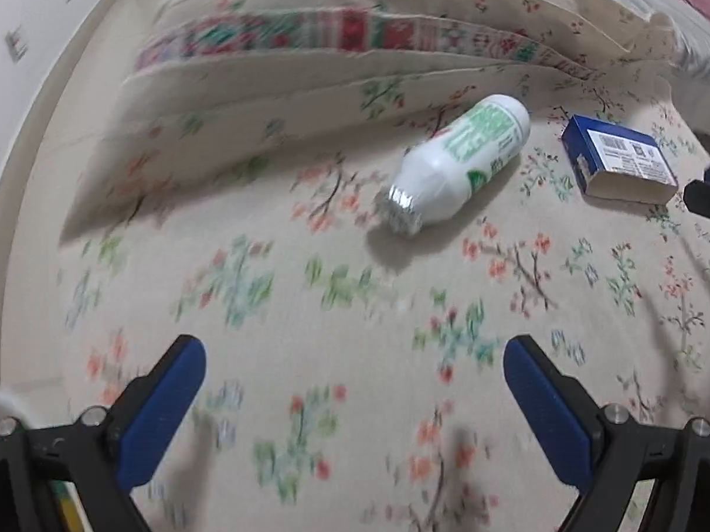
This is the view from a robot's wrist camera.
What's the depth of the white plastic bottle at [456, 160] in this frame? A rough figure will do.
Somewhere near 17 cm.
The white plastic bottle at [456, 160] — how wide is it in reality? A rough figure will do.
About 4 cm.
